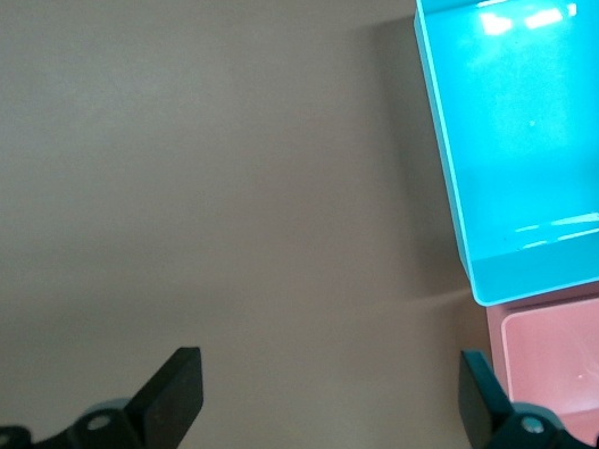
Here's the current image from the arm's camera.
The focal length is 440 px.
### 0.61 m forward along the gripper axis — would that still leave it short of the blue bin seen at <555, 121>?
no

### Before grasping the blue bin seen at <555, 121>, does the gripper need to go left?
no

